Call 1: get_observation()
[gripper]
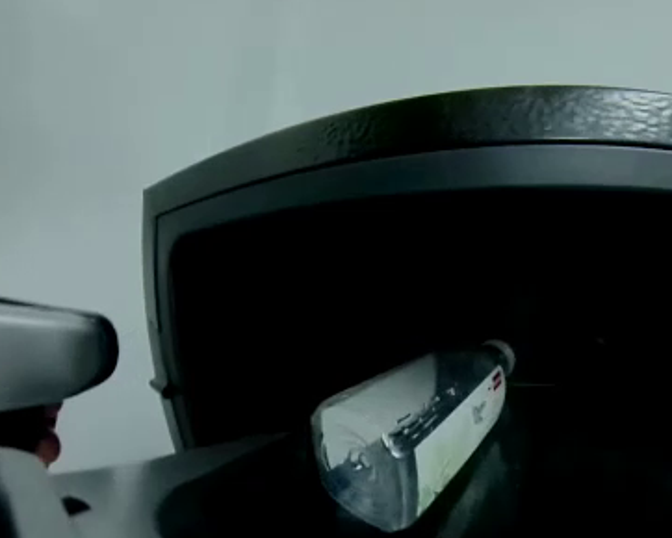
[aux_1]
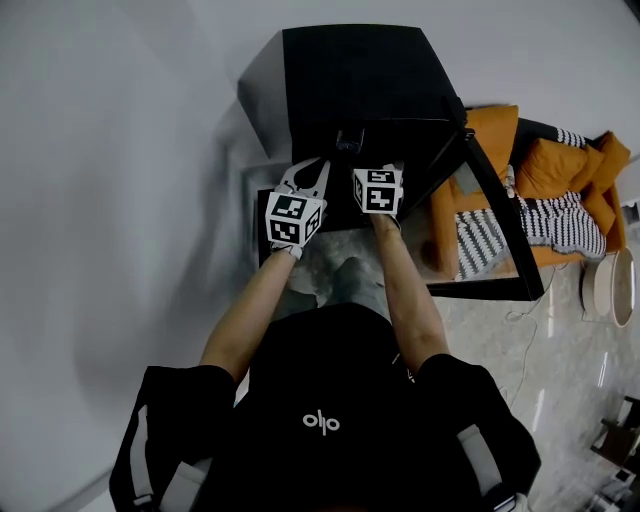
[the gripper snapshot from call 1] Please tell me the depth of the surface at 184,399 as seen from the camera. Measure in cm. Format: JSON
{"answer_cm": 14.8}
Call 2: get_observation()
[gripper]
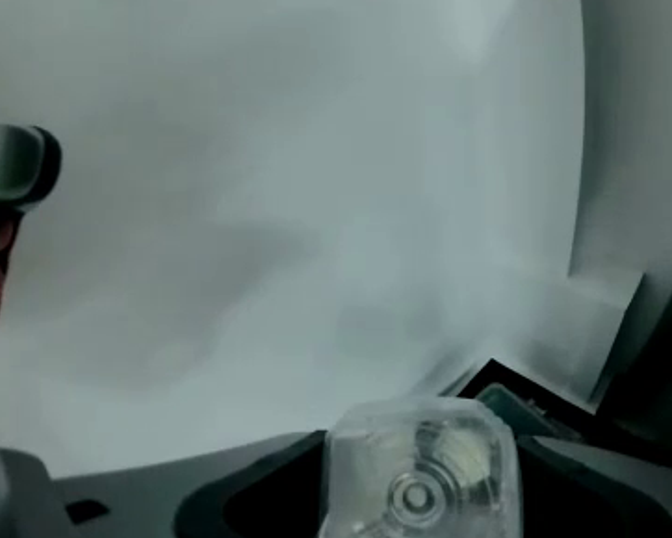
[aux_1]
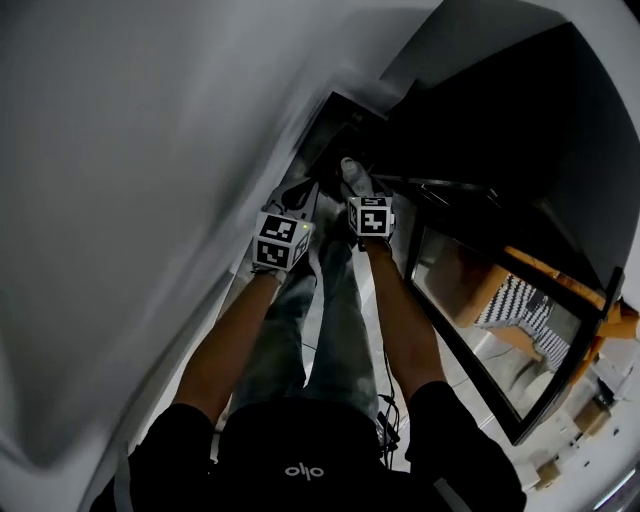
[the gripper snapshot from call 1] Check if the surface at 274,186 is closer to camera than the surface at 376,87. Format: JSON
{"answer": true}
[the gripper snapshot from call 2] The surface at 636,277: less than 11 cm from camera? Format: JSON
{"answer": false}
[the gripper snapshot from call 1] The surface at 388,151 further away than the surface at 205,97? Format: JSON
{"answer": false}
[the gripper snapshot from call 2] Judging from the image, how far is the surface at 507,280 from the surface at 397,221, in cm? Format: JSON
{"answer_cm": 25.5}
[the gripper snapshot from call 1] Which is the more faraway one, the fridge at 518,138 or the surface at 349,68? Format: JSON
{"answer": "surface at 349,68"}
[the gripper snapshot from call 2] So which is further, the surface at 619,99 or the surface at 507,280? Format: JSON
{"answer": "surface at 507,280"}
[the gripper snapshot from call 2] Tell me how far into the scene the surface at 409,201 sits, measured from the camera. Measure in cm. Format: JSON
{"answer_cm": 33.8}
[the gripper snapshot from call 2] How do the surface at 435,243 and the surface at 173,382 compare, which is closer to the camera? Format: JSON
{"answer": "surface at 173,382"}
